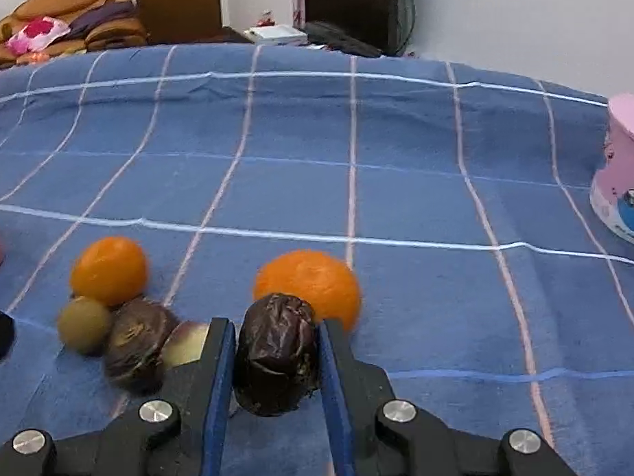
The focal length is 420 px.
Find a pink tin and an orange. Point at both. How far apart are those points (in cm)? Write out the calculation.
Pink tin: at (623, 196), depth ~ 22.2 cm
Orange: at (314, 276), depth ~ 17.2 cm
Offset across the image ~ 23.6 cm
Depth offset = 22.2 - 17.2 = 5.0 cm
Straight-line distance = sqrt(offset across the image**2 + depth offset**2) = sqrt(23.6**2 + 5.0**2) = 24.1 cm
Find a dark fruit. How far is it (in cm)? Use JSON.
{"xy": [276, 369], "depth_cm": 10.6}
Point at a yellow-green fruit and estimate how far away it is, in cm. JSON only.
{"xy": [86, 319], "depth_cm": 17.3}
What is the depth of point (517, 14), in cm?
97.3
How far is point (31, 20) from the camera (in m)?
2.972
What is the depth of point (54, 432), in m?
0.142
